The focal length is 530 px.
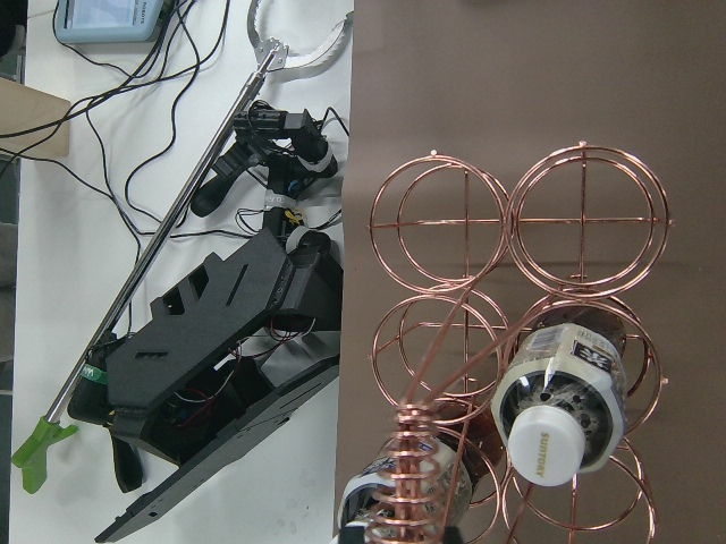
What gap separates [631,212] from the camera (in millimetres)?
434

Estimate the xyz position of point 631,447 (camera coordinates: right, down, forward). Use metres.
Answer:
(0.218, 0.140, 0.429)

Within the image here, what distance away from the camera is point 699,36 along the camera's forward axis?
41.6cm

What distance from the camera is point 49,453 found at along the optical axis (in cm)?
86.6

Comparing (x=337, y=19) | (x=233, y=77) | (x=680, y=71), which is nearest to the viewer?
(x=680, y=71)

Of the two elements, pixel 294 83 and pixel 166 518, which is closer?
pixel 294 83

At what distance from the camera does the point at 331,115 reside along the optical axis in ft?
2.17

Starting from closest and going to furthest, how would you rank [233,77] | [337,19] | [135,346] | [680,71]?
1. [680,71]
2. [135,346]
3. [337,19]
4. [233,77]

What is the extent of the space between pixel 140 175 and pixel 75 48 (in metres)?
0.26

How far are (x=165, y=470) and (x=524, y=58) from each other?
0.70m

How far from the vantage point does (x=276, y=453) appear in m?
0.69

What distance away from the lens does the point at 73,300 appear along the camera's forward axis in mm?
849

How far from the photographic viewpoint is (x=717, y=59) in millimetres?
411

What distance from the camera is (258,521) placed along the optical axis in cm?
69.7

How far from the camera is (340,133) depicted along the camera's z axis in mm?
657

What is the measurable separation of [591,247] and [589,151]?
8.1 cm

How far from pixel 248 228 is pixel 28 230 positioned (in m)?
0.46

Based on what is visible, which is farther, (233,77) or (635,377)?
(233,77)

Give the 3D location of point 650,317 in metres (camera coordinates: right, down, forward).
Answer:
(0.232, 0.035, 0.427)

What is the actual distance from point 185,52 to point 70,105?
0.774 feet

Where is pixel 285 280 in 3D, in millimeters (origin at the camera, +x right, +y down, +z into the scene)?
(-80, 6, 539)

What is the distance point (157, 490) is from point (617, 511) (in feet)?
1.51

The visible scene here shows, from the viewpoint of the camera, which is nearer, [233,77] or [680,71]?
[680,71]
